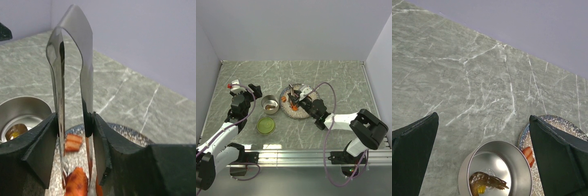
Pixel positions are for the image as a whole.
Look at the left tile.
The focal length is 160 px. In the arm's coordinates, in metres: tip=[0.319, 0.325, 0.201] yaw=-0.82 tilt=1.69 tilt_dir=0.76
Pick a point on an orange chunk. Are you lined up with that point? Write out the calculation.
Orange chunk: at (77, 184)
Spot straight below the gripper: (68, 180)
Offset right in the picture ≈ 0.015 m
Offset up in the picture ≈ -0.007 m
Picture right, in the arm's axes = (cos(yaw), sin(yaw)) = (cos(-0.82), sin(-0.82)) = (0.682, -0.731)
Picture up, in the arm's axes = (-sin(yaw), cos(yaw)) = (0.731, 0.682)
Move = offset right * picture right + offset up * picture up = 0.015 * (0.682, -0.731) + (-0.007) * (0.731, 0.682) = (0.005, -0.016) m
New position = tip + move = (0.319, 0.325) + (0.005, -0.016) = (0.324, 0.309) m
Length of the move = sqrt(0.005^2 + (-0.016)^2) = 0.017 m
Lined up (within 0.02 m)? 0.017 < 0.02, so yes
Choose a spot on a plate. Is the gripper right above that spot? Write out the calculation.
Plate: at (126, 132)
Spot straight below the gripper: (68, 180)
Offset right in the picture ≈ 0.124 m
Offset up in the picture ≈ 0.110 m
Picture right, in the arm's axes = (cos(yaw), sin(yaw)) = (cos(-0.82), sin(-0.82)) = (0.682, -0.731)
Picture up, in the arm's axes = (-sin(yaw), cos(yaw)) = (0.731, 0.682)
Move = offset right * picture right + offset up * picture up = 0.124 * (0.682, -0.731) + 0.110 * (0.731, 0.682) = (0.165, -0.016) m
New position = tip + move = (0.319, 0.325) + (0.165, -0.016) = (0.484, 0.309) m
Length of the move = sqrt(0.165^2 + (-0.016)^2) = 0.166 m
Lined up (within 0.02 m)? 0.166 >= 0.02, so no
